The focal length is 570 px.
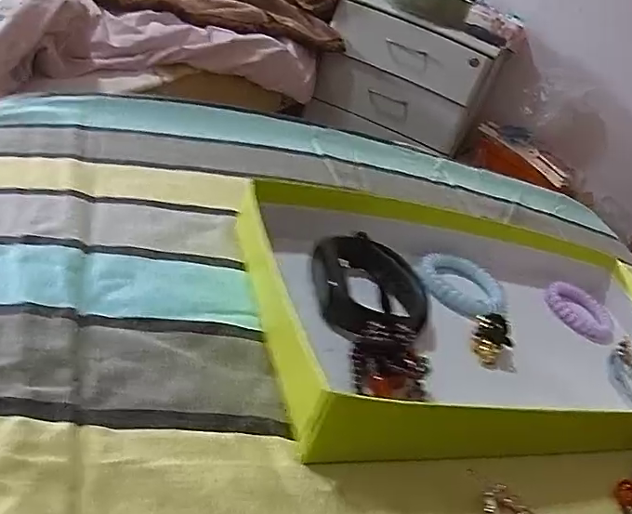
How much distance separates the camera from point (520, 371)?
271 mm

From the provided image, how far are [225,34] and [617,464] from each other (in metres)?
1.035

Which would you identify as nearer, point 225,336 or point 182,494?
point 182,494

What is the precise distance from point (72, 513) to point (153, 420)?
45 mm

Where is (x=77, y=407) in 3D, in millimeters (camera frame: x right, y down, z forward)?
(-78, 46, 170)

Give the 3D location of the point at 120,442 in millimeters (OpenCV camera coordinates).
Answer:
(-62, 56, 165)

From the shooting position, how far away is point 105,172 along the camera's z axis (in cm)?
31.6

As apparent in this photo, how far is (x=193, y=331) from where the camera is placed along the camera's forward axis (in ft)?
0.728

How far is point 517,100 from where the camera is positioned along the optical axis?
5.315 feet

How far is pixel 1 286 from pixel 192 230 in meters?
0.105

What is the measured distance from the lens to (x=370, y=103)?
4.572ft

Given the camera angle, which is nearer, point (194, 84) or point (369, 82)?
point (194, 84)

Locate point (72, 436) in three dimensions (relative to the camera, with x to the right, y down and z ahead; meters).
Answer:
(-0.076, 0.052, 0.160)

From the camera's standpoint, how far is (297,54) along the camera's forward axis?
1248 millimetres

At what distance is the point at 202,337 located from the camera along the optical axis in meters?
0.220

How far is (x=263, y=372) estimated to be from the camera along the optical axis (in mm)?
214

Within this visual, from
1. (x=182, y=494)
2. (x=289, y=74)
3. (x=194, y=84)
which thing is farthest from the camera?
(x=289, y=74)

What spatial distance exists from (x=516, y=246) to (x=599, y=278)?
0.086 metres

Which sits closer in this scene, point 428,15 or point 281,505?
point 281,505

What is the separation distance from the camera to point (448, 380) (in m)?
0.245

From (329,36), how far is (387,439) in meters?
1.291

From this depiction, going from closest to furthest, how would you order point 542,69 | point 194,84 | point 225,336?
point 225,336, point 194,84, point 542,69

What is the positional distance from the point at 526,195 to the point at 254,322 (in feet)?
1.227
